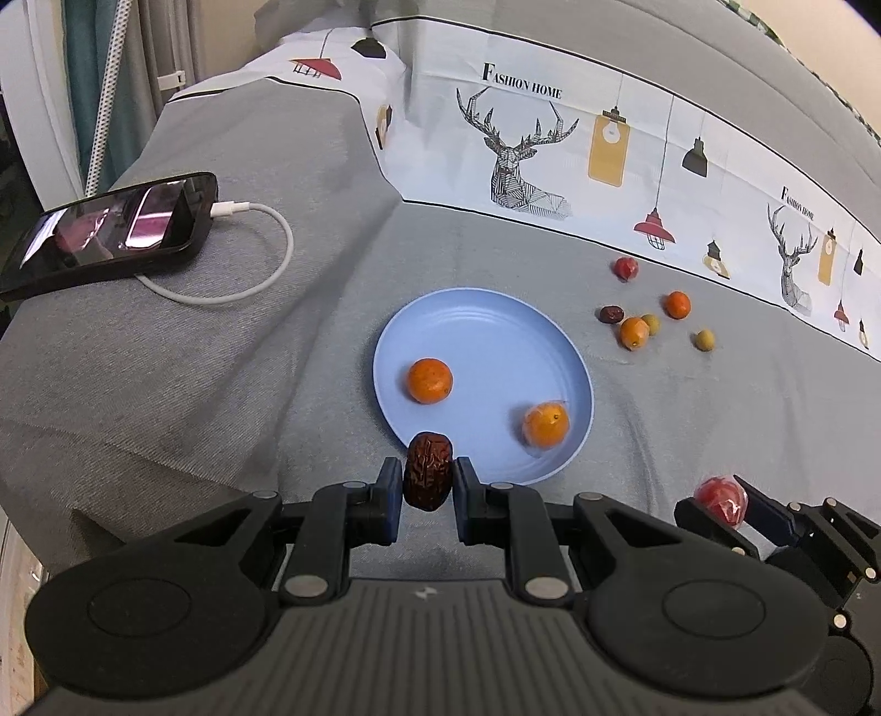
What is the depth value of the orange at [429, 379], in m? 0.331
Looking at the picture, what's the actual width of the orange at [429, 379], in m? 0.038
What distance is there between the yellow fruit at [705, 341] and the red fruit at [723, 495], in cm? 37.0
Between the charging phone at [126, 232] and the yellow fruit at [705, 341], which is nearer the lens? charging phone
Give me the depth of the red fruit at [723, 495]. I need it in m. 0.158
